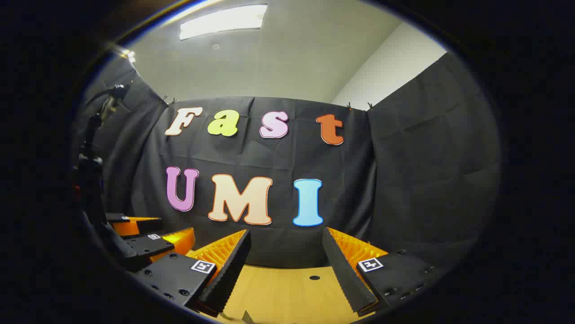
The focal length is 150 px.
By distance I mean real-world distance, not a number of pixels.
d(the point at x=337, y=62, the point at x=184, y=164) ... 227.0 cm
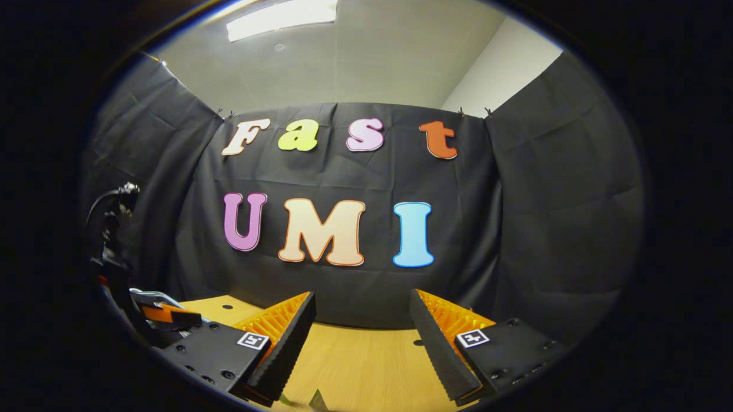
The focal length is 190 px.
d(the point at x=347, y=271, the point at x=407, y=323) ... 38.1 cm
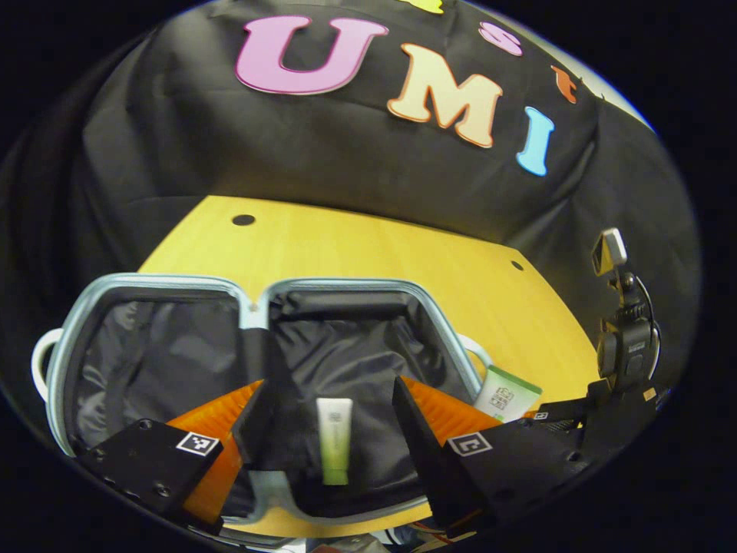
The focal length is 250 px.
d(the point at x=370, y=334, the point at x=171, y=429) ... 28.1 cm
